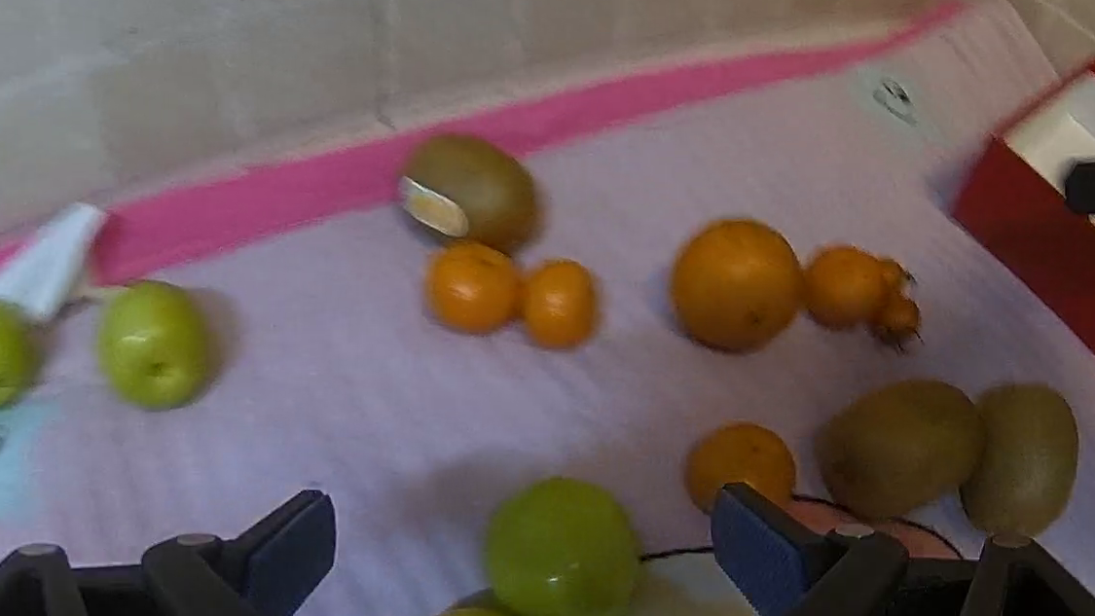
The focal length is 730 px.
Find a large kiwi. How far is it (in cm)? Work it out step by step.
Position in the image: (461, 185)
Endpoints: (410, 157), (533, 231)
Span in the image = √((533 − 410)² + (231 − 157)²) = 144 px
Physical span ≈ 6.4 cm
Distance from the camera = focal length × physical span / span in the image = 730 × 6.4 / 144 = 32.4 cm
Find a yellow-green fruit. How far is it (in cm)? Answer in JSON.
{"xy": [1018, 488], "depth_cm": 23.1}
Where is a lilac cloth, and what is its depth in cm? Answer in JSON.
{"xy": [348, 396], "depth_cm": 27.7}
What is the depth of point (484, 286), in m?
0.289
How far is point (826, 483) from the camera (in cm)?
26.6
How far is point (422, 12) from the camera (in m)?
0.331
